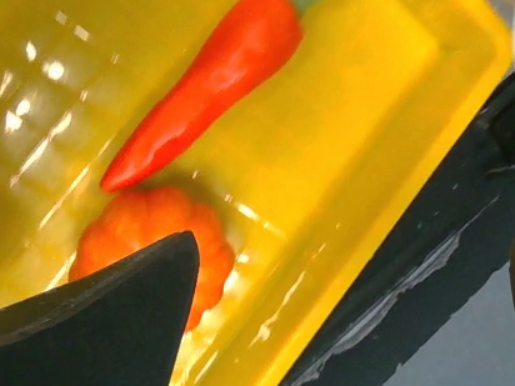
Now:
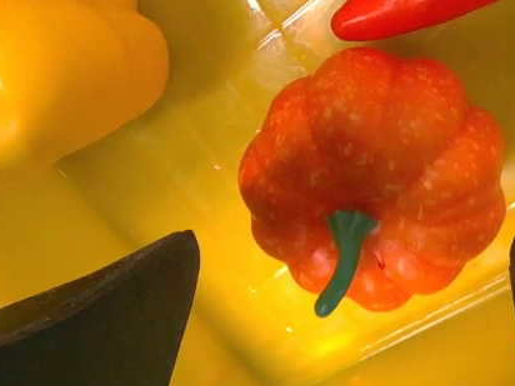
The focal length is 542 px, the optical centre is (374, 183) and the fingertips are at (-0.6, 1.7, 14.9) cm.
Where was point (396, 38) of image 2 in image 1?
[140, 182]
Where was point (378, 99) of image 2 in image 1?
[143, 214]
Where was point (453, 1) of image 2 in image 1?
[164, 156]
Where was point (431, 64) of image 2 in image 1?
[166, 188]
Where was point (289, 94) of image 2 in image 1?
[90, 230]
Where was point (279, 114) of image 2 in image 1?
[88, 242]
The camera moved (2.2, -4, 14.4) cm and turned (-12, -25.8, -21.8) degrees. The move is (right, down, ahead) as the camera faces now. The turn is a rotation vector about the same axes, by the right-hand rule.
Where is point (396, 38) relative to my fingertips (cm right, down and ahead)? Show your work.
In image 1: (140, 182)
Lens distortion: too large to triangulate
Estimated depth ≈ 18.4 cm
Right of the camera = (x - centre x) * depth / focal length = (396 - 374) * 18.4 / 542 = 0.7 cm
Down from the camera = (y - centre y) * depth / focal length = (38 - 183) * 18.4 / 542 = -4.9 cm
From the fingertips = (right, down, depth) - fingertips = (0.7, -4.9, 18.4) - (-0.6, 1.7, 14.9) = (1.3, -6.6, 3.5) cm
Is that point where the fingertips would close? no
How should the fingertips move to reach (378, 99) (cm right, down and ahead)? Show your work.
In image 1: (143, 214)
Lens distortion: too large to triangulate
Estimated depth ≈ 14.6 cm
Right of the camera = (x - centre x) * depth / focal length = (378 - 374) * 14.6 / 542 = 0.1 cm
Down from the camera = (y - centre y) * depth / focal length = (99 - 183) * 14.6 / 542 = -2.3 cm
From the fingertips = (right, down, depth) - fingertips = (0.1, -2.3, 14.6) - (-0.6, 1.7, 14.9) = (0.7, -4.0, -0.3) cm
Is that point where the fingertips would close? no
